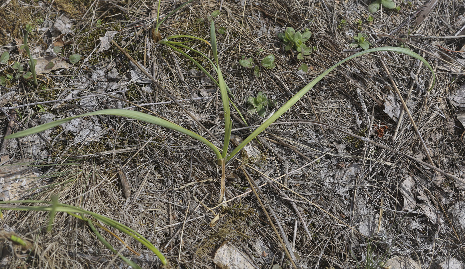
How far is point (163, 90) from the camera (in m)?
0.676
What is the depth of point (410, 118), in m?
0.687
